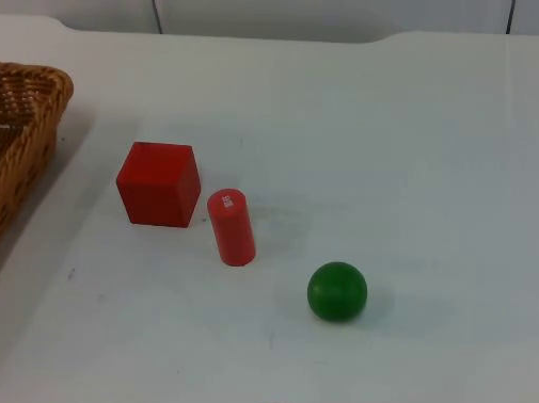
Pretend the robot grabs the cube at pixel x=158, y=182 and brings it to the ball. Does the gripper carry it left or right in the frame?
right
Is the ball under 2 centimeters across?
No.
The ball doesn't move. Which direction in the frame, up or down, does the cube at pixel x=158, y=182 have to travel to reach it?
down
